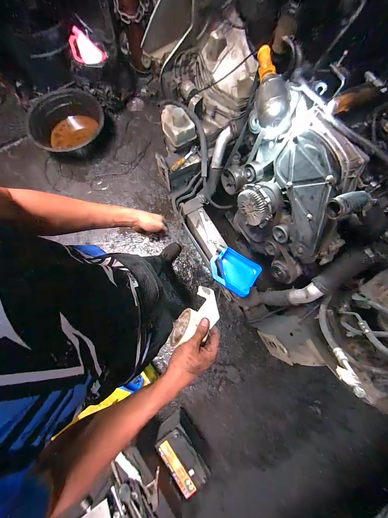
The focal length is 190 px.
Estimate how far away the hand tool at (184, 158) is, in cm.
94.9
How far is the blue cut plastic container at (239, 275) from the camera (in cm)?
90.8
